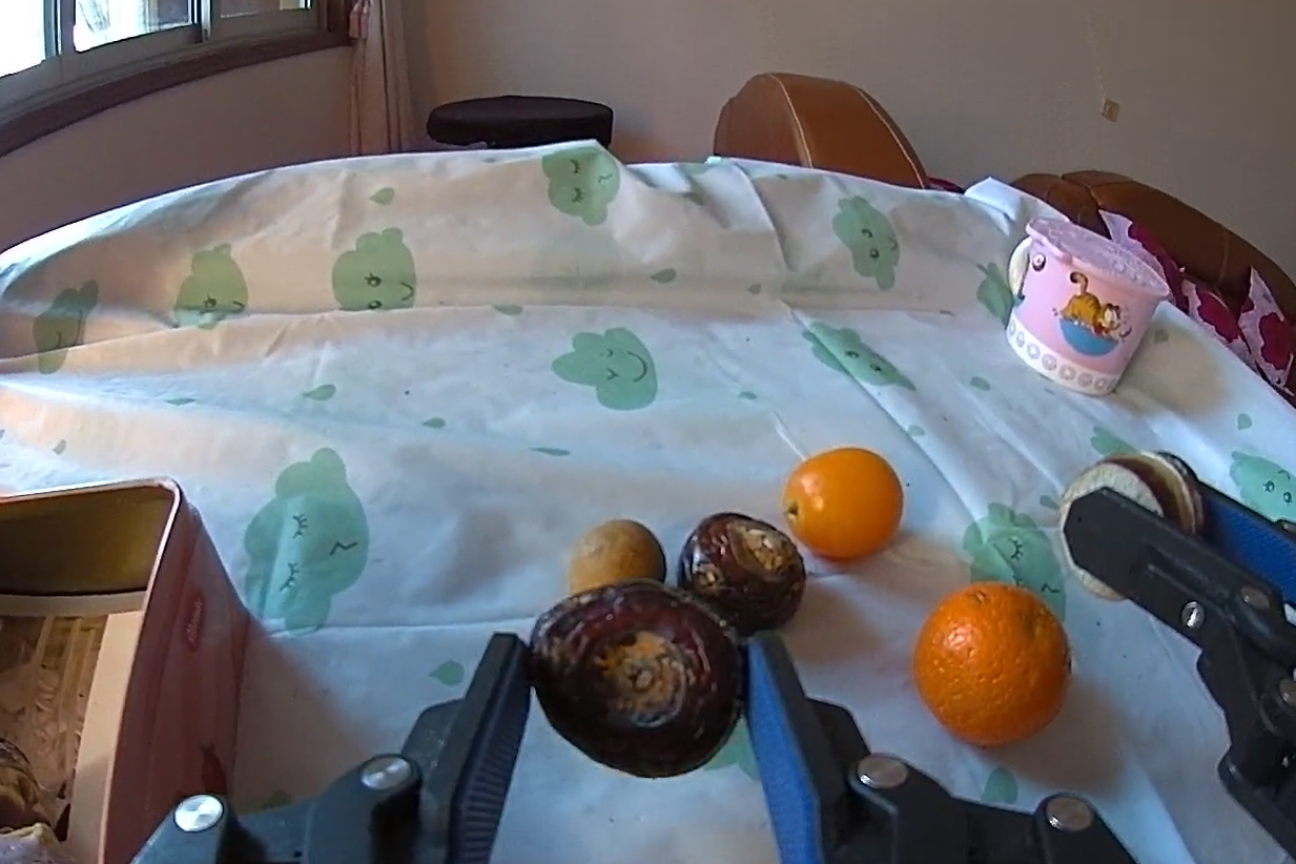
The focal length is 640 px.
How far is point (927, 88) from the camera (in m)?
1.907
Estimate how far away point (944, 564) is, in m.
0.200
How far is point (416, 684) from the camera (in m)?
0.151
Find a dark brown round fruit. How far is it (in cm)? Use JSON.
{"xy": [632, 667], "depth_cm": 11.2}
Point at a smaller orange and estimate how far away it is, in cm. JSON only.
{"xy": [842, 501], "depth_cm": 18.7}
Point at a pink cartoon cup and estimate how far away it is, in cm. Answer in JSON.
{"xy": [1087, 297], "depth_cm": 28.9}
